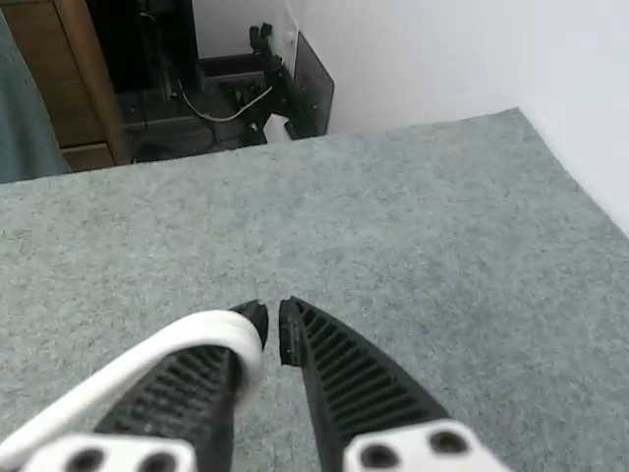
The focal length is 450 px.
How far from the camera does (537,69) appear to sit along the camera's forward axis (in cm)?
48.9

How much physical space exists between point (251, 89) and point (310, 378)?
1375 millimetres

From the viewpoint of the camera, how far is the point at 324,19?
988 millimetres

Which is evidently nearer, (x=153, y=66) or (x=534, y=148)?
(x=534, y=148)

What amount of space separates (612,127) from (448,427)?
0.453 meters

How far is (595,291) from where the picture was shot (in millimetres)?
388

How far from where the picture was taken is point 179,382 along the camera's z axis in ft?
0.317

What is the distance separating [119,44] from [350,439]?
60.99 inches

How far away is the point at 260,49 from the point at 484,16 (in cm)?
94.1

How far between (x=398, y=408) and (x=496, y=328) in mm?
307

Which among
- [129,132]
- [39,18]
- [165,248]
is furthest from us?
[129,132]

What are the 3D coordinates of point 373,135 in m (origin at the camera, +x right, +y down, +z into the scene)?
(0.070, -0.102, 0.474)

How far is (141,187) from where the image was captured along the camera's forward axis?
0.416m

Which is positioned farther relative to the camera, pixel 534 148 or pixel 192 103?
pixel 192 103

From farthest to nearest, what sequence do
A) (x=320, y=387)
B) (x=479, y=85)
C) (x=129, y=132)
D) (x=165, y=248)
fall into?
(x=129, y=132)
(x=479, y=85)
(x=165, y=248)
(x=320, y=387)

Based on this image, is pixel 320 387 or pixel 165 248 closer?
pixel 320 387

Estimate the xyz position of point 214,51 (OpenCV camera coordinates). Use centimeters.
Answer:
(-31.5, -60.5, 151.0)

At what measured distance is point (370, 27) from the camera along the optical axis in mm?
809

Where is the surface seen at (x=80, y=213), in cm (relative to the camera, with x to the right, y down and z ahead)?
(-20.1, -1.5, 39.5)

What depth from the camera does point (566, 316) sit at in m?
0.374

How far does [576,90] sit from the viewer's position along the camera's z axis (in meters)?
0.450

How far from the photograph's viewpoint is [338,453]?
82 millimetres

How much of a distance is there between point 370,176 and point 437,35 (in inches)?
12.62
